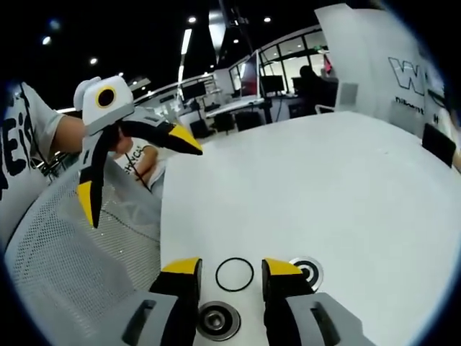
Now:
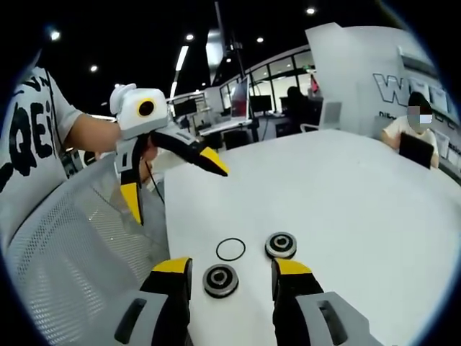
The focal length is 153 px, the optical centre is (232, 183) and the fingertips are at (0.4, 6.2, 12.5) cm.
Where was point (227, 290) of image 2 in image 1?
[226, 336]
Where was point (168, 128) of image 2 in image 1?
[136, 114]
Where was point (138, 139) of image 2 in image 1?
[103, 132]
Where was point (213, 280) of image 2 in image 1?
[207, 325]
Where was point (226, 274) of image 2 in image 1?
[224, 318]
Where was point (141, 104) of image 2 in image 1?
[100, 95]
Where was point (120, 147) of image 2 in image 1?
[85, 144]
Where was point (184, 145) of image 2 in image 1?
[152, 128]
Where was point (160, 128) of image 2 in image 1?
[126, 116]
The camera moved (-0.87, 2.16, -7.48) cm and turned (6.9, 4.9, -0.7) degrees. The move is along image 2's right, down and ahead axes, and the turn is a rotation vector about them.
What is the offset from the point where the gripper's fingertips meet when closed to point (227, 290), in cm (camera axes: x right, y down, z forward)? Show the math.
Match in image 1: (226, 336)
Lens distortion: too large to triangulate
Depth ≈ 13.7 cm
Right of the camera ≈ -0.5 cm
Down from the camera ≈ 11.7 cm
From the fingertips = (right, down, depth) - fingertips = (-0.5, 11.7, 13.7) - (0.4, 6.2, 12.5) = (-0.9, 5.5, 1.2) cm
Would closing now pinch that exact spot? no
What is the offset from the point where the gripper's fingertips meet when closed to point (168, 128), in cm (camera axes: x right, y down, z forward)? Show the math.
Match in image 1: (136, 114)
Lens distortion: too large to triangulate
Depth ≈ 21.1 cm
Right of the camera ≈ -9.8 cm
Down from the camera ≈ -8.5 cm
From the fingertips = (right, down, depth) - fingertips = (-9.8, -8.5, 21.1) - (0.4, 6.2, 12.5) = (-10.2, -14.7, 8.6) cm
Would closing now pinch that exact spot? no
